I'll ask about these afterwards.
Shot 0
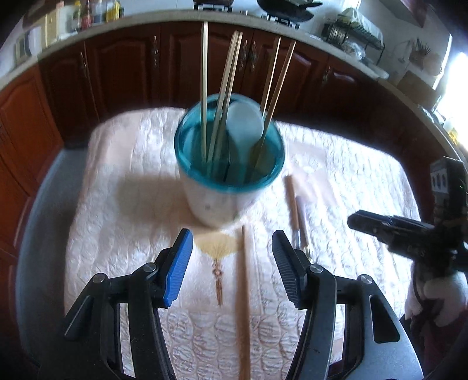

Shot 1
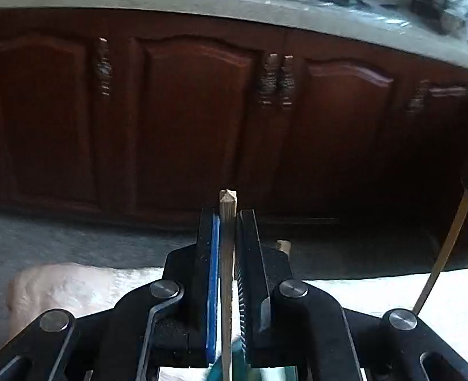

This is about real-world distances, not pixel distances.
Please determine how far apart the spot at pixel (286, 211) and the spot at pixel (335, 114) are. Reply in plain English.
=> I'd say 36.5 centimeters.
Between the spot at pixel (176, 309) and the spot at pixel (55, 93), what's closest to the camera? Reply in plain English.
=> Closer: the spot at pixel (176, 309)
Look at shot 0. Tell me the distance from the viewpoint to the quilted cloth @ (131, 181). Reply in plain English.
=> That's 25.0 centimeters.
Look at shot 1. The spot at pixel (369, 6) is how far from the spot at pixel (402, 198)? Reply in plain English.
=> I get 65.5 centimeters.
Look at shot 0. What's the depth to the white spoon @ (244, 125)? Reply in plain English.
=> Roughly 20.5 centimeters.
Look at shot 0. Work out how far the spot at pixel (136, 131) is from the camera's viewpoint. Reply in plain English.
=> 27.8 centimeters from the camera.
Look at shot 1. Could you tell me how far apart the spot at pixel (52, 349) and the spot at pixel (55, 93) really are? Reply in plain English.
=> Close to 86.5 centimeters.
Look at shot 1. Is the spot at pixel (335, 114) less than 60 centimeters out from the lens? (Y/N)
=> N
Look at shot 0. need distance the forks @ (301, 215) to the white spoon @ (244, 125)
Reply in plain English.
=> Straight line: 17.6 centimeters.
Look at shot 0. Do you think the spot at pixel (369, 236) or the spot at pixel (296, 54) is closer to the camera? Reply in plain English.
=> Closer: the spot at pixel (369, 236)
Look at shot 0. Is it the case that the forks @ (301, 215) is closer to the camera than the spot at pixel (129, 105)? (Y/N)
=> Y
